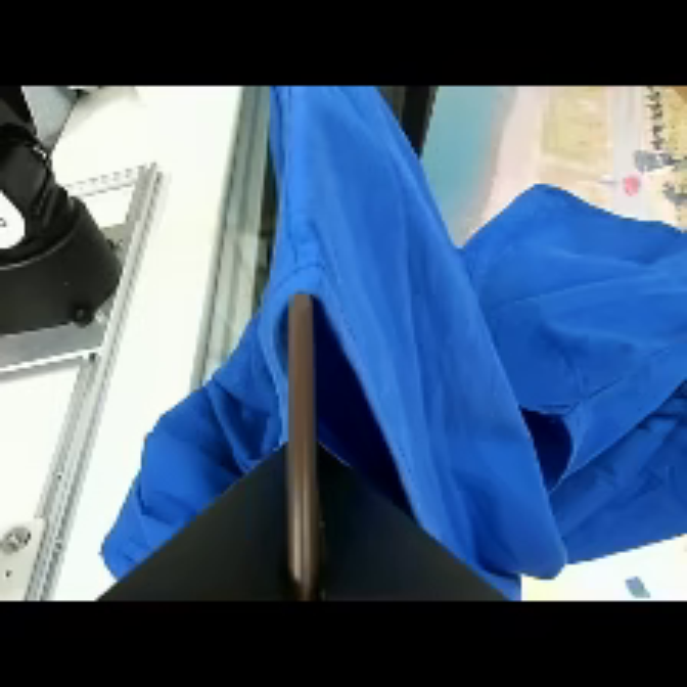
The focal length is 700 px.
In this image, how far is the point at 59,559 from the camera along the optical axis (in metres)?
0.490

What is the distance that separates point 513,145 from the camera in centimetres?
69.1

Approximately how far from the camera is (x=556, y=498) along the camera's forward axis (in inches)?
15.83

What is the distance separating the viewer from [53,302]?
63.4 centimetres

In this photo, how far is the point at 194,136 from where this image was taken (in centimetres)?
89.2

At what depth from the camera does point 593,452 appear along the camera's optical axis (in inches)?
14.55

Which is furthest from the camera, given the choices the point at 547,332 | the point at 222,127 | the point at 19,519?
the point at 222,127

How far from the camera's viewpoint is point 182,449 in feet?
1.476

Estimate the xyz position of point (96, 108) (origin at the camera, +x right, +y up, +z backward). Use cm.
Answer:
(-29.9, 40.3, -104.5)

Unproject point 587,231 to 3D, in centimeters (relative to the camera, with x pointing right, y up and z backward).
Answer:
(23.7, 12.3, -57.8)

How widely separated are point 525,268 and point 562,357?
81 mm

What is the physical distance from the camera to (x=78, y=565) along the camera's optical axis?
483 millimetres

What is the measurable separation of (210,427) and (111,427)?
0.131 metres

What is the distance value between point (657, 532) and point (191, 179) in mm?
621

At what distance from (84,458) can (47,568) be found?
93 mm

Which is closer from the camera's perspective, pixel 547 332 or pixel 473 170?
pixel 547 332

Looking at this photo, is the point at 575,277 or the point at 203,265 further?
the point at 203,265

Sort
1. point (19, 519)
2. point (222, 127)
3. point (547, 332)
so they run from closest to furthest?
point (547, 332) < point (19, 519) < point (222, 127)

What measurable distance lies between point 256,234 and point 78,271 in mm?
187

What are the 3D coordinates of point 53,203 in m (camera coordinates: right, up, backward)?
(-0.214, 0.155, -0.616)

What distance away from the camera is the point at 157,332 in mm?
633

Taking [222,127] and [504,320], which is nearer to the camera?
[504,320]
